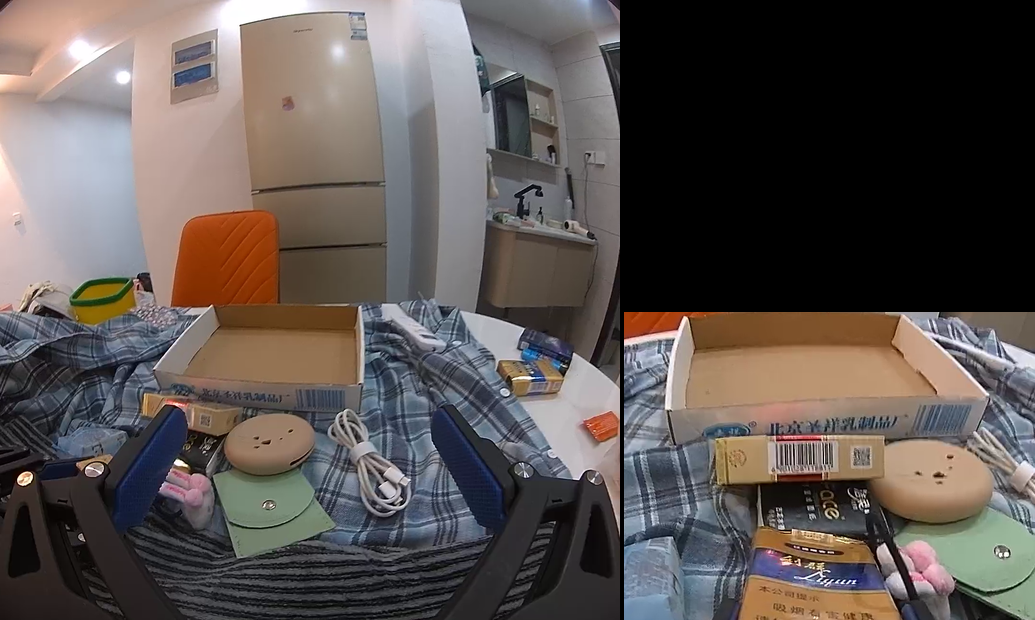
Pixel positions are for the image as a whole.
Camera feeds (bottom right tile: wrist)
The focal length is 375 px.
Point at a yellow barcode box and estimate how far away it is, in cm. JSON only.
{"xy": [800, 460], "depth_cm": 18.6}
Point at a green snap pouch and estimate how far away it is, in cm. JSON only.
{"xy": [1004, 574], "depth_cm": 17.5}
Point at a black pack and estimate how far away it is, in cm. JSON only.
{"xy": [815, 508], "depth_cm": 19.4}
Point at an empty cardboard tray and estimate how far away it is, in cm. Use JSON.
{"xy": [815, 380], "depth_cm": 33.0}
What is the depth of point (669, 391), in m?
0.228
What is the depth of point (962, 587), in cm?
17.4
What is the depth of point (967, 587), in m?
0.173
